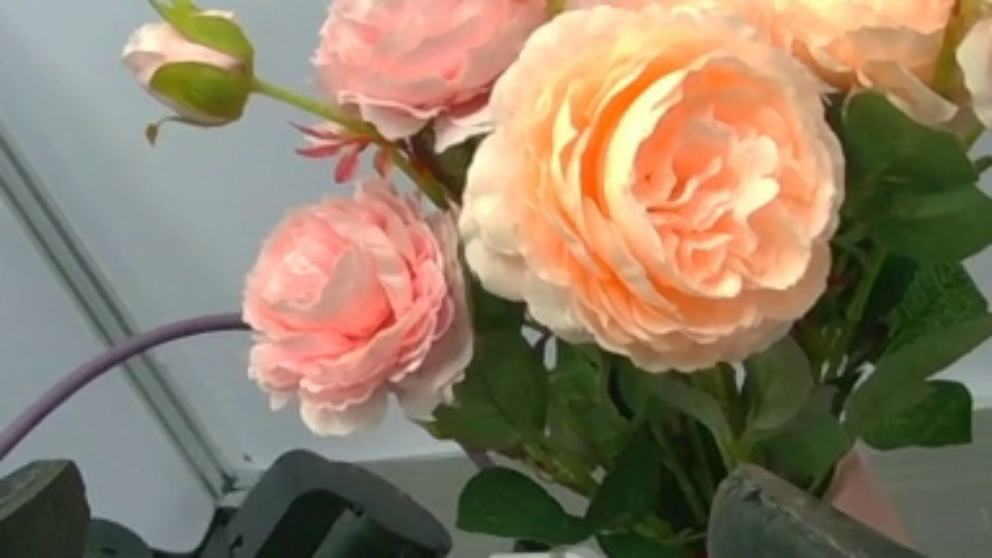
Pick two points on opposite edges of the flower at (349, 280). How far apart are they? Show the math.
Real span ≈ 6.1 cm
Opposite edges: (334, 196), (374, 422)
Span in the image = sqrt((374 - 334)^2 + (422 - 196)^2) = 230 px
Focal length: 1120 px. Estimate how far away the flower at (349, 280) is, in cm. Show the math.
Distance from the camera = focal length * real span / span in the image = 1120 * 6.1 / 230 = 29.7 cm
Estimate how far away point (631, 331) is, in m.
0.220
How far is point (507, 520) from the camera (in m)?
0.332
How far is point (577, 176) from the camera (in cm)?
21.3
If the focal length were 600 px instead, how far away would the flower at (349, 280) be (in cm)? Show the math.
Distance from the camera = focal length * real span / span in the image = 600 * 6.1 / 230 = 15.9 cm
